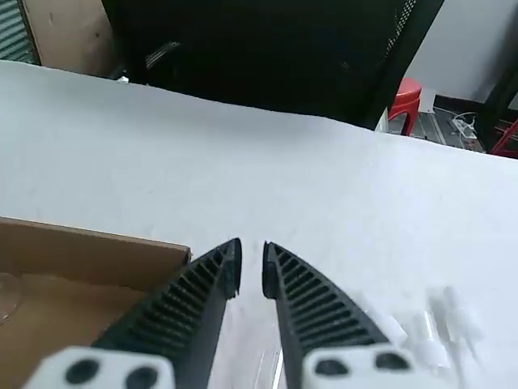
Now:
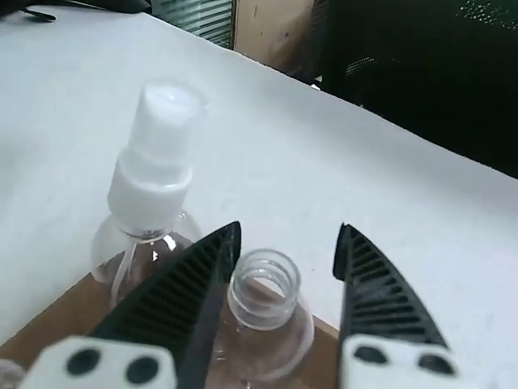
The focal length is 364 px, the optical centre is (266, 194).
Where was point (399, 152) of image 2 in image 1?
[187, 117]
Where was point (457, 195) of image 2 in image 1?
[232, 138]
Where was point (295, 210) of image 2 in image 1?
[101, 183]
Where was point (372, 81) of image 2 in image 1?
[167, 64]
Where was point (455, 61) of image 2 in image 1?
[220, 35]
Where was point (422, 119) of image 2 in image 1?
[217, 87]
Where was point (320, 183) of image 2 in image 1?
[122, 157]
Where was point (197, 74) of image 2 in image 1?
out of view
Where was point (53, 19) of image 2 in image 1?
out of view
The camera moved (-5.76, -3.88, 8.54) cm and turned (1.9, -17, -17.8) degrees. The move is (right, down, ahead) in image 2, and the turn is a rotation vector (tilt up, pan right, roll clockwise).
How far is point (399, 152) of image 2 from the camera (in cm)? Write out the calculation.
Same point in image 1: (187, 117)
Lens distortion: small
With the camera's turn undone = (187, 117) rotated by (-1.9, 17, 17.8) degrees = (320, 127)
Parallax in x = 320 − 399 = -79 px
Pixels from centre = 320 − 266 = 54 px
Depth = (focal length × move right − pixels from centre × move ahead) / parallax = (364 × (-5.76) − 54 × 8.54) / (-79) = (-2096.64 − 461.16) / (-79) = -2557.8 / (-79) = 32.4 cm
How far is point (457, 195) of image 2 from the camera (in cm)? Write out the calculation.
Same point in image 1: (232, 138)
Lens distortion: small
With the camera's turn undone = (232, 138) rotated by (-1.9, 17, 17.8) degrees = (357, 158)
Parallax in x = 357 − 457 = -100 px
Pixels from centre = 357 − 266 = 91 px
Depth = (focal length × move right − pixels from centre × move ahead) / parallax = (364 × (-5.76) − 91 × 8.54) / (-100) = (-2096.64 − 777.14) / (-100) = -2873.78 / (-100) = 28.7 cm
